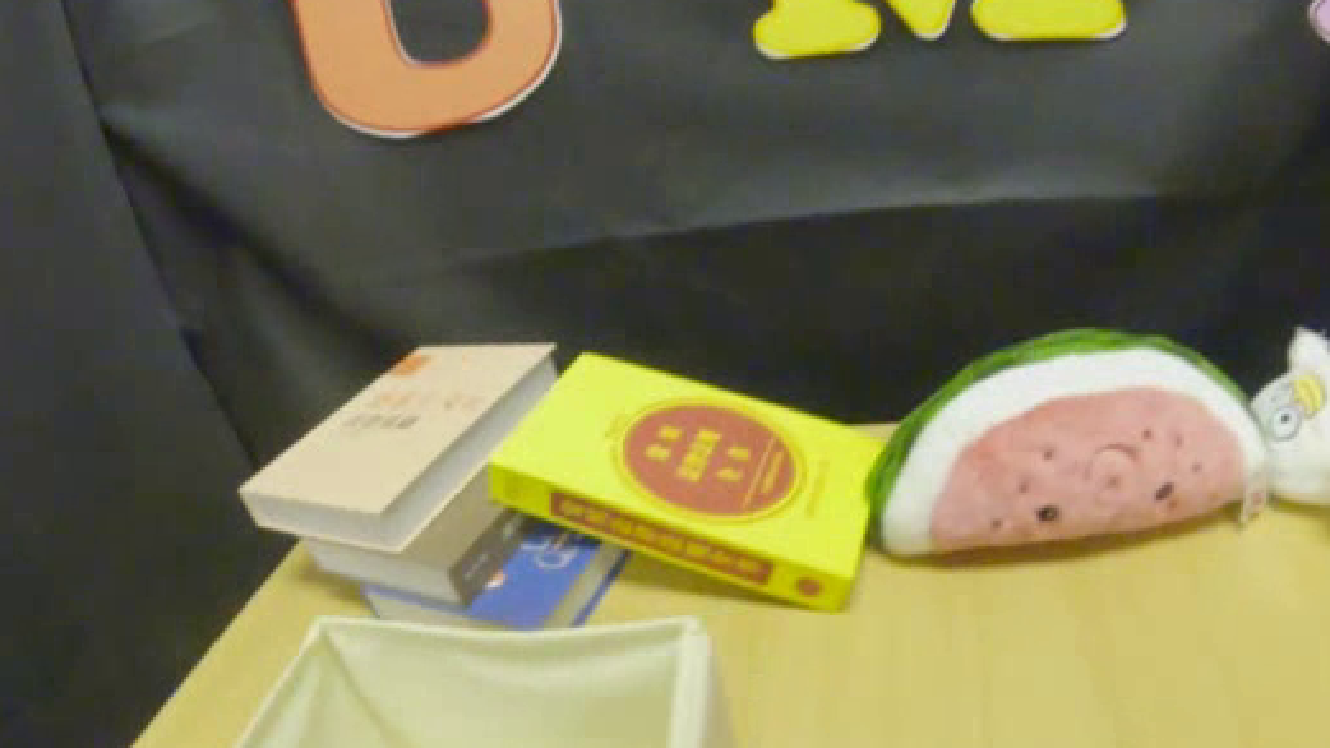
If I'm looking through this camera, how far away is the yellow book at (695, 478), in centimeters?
56.7 cm
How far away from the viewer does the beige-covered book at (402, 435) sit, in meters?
0.650 m
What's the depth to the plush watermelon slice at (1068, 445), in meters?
0.479 m
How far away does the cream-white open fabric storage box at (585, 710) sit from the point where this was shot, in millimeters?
363 mm
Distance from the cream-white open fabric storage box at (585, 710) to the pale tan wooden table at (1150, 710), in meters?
0.322 m
